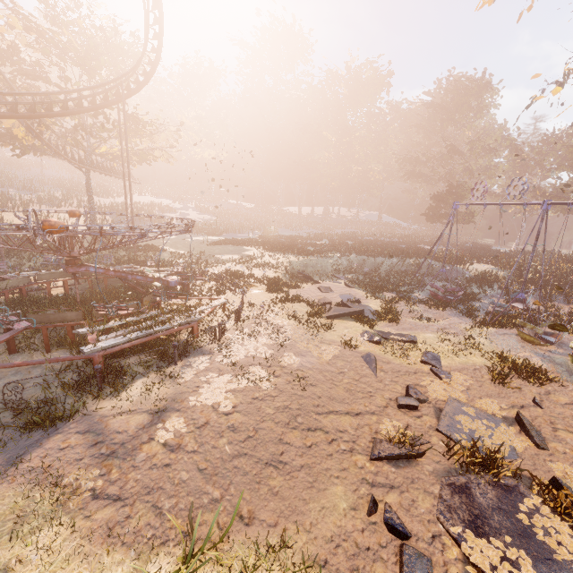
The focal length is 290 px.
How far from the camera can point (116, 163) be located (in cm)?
3544

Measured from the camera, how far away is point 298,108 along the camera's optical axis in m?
62.1

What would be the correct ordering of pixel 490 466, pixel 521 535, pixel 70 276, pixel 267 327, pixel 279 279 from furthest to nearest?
1. pixel 279 279
2. pixel 70 276
3. pixel 267 327
4. pixel 490 466
5. pixel 521 535

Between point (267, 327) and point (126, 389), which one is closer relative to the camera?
point (126, 389)

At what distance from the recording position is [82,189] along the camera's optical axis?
155ft

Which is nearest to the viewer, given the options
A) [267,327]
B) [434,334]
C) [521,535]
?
[521,535]

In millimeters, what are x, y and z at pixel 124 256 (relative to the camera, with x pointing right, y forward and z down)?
(-11916, 21125, -2212)

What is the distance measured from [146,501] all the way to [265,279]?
611 inches

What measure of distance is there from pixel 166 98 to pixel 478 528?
7305 cm

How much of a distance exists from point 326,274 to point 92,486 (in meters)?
19.7

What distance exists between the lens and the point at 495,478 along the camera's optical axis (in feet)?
19.1

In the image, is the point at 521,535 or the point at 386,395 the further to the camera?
the point at 386,395

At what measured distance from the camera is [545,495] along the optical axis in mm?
5621

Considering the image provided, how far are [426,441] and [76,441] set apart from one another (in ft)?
25.1

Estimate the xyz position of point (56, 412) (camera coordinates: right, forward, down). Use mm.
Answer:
(-5292, 6602, 2898)

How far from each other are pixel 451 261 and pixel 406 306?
12.7 m

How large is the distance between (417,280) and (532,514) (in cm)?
2014

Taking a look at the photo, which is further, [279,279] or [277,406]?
[279,279]

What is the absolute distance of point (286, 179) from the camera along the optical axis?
212ft

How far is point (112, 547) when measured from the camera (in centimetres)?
424

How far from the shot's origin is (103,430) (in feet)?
20.2

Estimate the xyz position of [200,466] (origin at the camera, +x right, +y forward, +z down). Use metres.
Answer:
(-1.66, 5.57, 3.49)

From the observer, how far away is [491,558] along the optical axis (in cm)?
442
